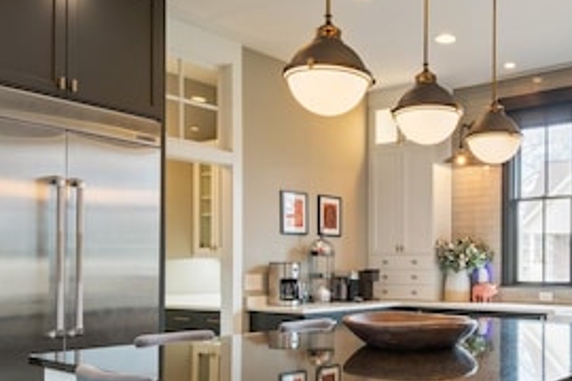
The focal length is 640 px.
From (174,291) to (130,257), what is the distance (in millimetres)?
3089

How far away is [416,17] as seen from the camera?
15.1ft

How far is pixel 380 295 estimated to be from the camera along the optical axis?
6.23 meters

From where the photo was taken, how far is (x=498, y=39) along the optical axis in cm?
481

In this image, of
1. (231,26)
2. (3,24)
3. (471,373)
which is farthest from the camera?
(231,26)

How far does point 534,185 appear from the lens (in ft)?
18.4

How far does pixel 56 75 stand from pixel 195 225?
3173 mm

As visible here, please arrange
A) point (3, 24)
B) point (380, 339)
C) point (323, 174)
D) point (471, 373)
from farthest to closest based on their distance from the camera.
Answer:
point (323, 174) > point (3, 24) > point (380, 339) > point (471, 373)

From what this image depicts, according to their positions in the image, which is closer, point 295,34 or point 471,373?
point 471,373

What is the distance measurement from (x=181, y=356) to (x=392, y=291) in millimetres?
4092

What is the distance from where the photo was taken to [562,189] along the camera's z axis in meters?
5.40

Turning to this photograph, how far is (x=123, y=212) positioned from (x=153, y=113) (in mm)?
644

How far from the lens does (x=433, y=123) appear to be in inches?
104

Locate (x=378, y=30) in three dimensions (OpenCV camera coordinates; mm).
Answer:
(715, -1190, 4915)

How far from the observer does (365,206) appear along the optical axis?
641cm

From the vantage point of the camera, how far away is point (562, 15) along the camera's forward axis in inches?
169

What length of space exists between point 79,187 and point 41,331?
2.53ft

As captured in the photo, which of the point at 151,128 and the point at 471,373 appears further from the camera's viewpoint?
the point at 151,128

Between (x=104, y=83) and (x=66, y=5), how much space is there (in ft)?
1.39

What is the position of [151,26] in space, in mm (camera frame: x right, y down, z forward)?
(-744, -955, 4235)

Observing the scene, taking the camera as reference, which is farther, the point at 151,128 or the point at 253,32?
the point at 253,32

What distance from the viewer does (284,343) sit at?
8.45ft

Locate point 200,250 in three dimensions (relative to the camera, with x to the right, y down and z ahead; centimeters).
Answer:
(-80, 62, 670)
